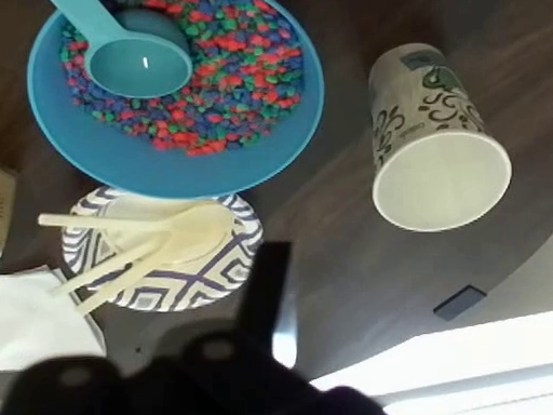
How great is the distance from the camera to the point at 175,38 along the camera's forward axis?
46.9cm

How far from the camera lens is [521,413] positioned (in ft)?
4.205

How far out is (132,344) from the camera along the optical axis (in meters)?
0.794

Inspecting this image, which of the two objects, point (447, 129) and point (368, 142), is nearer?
point (447, 129)

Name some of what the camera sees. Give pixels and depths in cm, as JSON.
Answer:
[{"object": "scoop", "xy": [142, 65], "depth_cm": 48.7}]

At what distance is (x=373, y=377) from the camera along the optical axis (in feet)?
4.230

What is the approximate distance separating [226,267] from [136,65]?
25.4 centimetres

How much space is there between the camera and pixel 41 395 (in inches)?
4.22

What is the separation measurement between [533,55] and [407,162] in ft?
0.507

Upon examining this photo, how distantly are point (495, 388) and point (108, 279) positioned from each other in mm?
786

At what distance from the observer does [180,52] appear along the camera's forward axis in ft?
1.542

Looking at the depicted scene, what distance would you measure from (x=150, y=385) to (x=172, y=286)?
59.7cm

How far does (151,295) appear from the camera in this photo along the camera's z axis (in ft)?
2.345

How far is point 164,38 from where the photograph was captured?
0.462 metres

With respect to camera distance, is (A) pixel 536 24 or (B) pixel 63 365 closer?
(B) pixel 63 365

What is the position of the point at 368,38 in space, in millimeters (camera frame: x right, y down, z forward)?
(65, -119, 549)

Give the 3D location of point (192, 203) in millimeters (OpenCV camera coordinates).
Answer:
(-65, -3, 633)

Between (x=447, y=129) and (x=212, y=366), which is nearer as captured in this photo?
(x=212, y=366)
